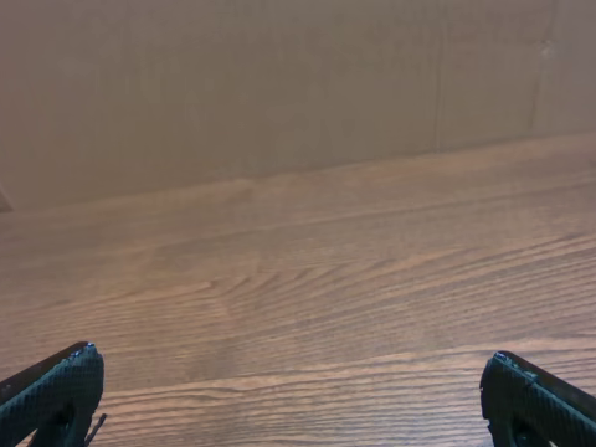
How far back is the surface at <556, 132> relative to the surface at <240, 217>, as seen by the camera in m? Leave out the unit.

0.091

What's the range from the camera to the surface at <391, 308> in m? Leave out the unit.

0.340

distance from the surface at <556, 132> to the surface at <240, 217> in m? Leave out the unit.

0.491

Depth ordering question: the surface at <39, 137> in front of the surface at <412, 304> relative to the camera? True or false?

False

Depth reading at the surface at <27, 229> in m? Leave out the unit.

0.577

